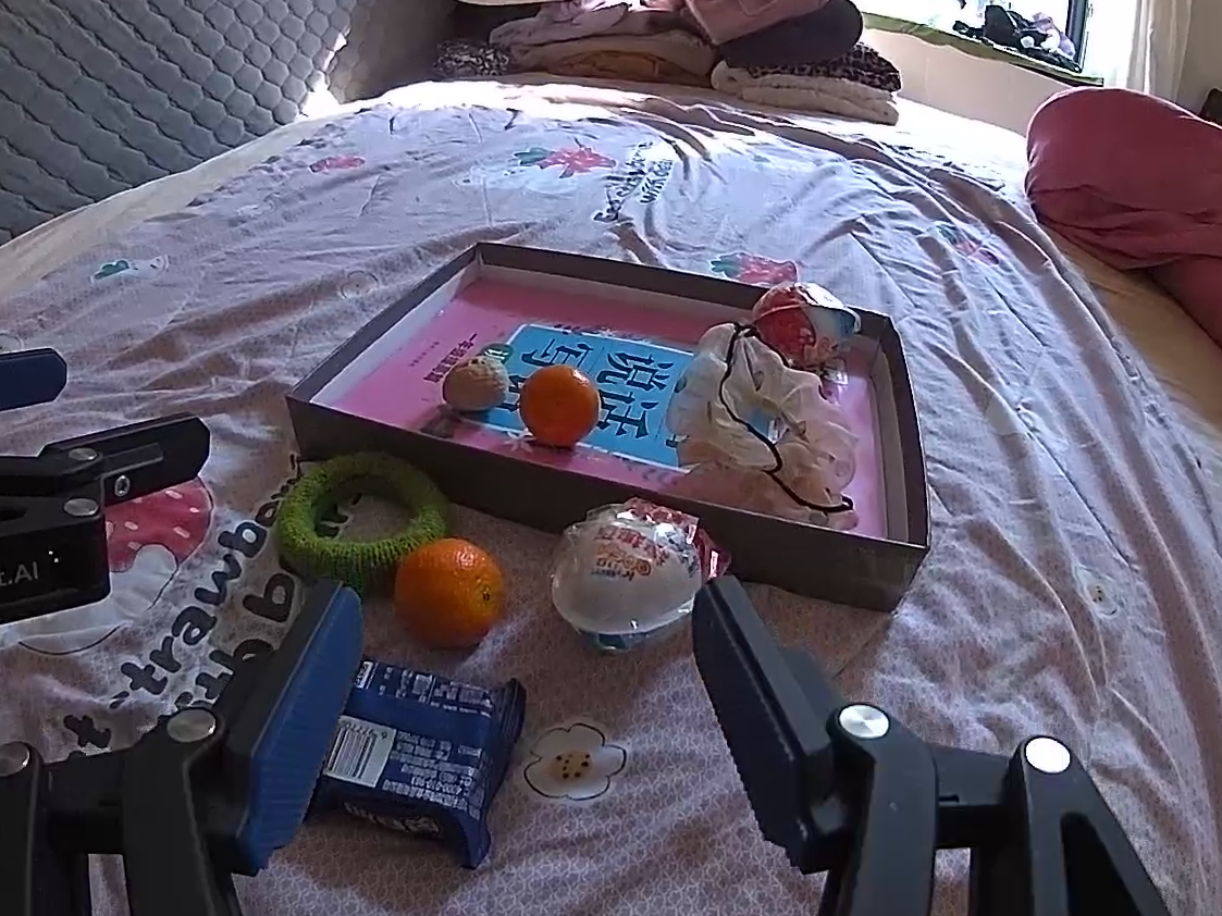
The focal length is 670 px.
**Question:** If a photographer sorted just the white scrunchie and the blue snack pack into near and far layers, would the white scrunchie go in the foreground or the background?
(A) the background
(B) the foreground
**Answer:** (A)

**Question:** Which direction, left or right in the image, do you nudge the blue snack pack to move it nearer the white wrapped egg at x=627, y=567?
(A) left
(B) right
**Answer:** (B)

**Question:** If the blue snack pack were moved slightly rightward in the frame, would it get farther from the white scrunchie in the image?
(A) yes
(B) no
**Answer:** (B)

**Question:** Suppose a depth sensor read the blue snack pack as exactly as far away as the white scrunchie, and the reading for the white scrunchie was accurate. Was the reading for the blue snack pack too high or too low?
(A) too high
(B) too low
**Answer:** (A)

